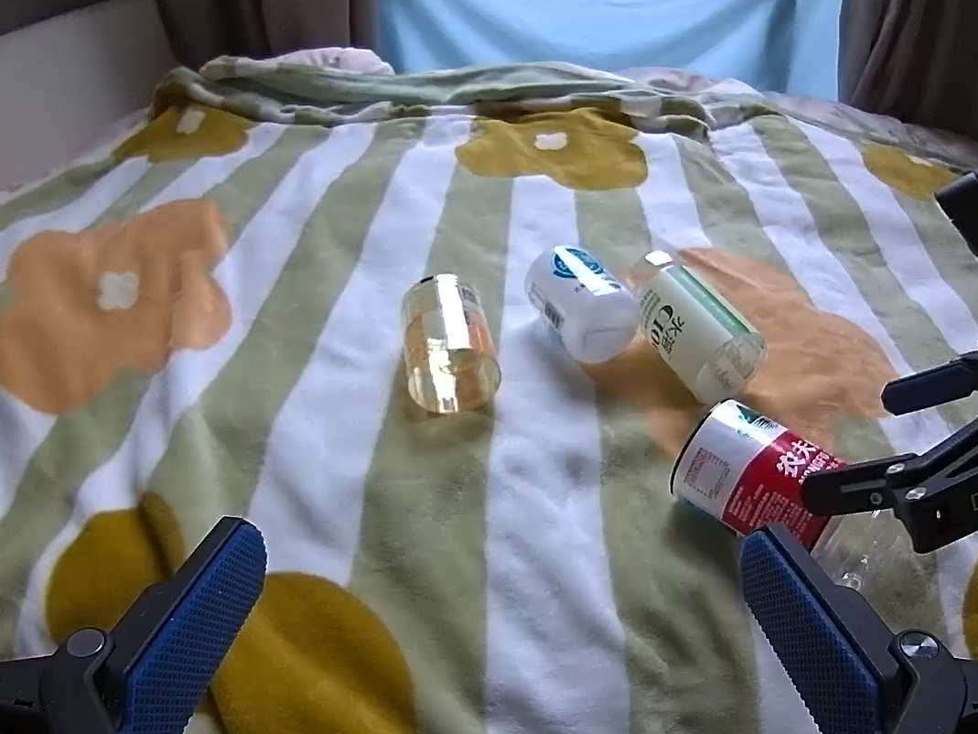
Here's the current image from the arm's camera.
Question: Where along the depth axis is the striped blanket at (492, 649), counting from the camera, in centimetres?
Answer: 24.2 centimetres.

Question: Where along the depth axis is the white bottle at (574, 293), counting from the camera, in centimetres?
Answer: 37.8 centimetres.

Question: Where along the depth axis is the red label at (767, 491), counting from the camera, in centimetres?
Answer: 25.3 centimetres.

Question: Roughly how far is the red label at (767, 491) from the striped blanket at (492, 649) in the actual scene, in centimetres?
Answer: 15.4 centimetres.

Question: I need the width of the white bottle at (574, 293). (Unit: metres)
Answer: 0.055 metres.

